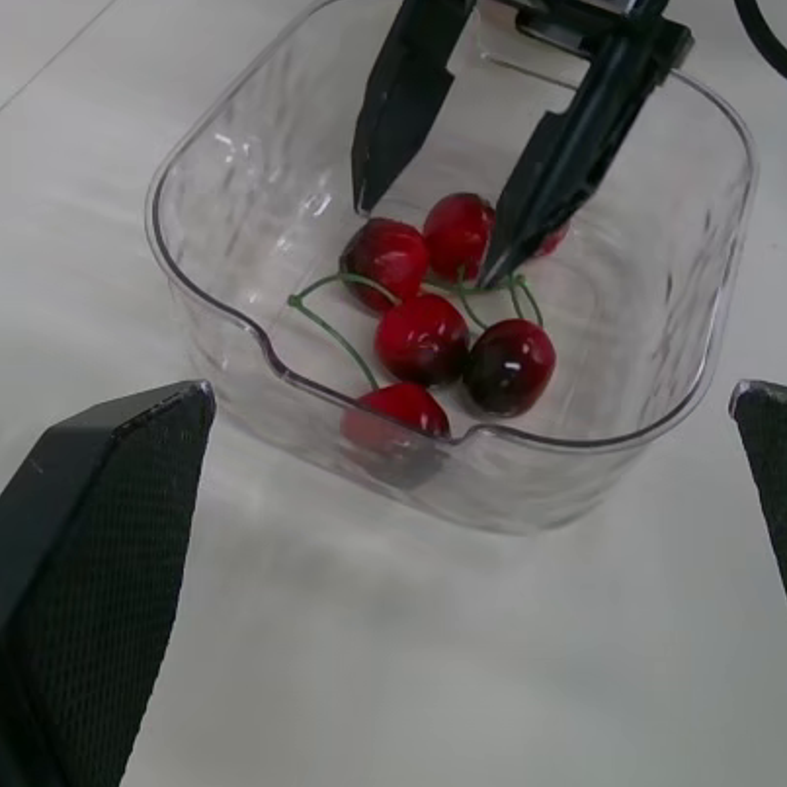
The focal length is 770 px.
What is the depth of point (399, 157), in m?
0.250
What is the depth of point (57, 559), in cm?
6.0
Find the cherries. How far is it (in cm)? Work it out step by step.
Pixel: (422, 332)
Edges: (376, 325), (465, 350)
Apparent size = sqrt((465 - 376)^2 + (350 - 325)^2) = 92 px
True size: about 2.9 cm
Depth = focal length * true size / apparent size = 770 * 2.9 / 92 = 24.3 cm
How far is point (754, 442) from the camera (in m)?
0.098
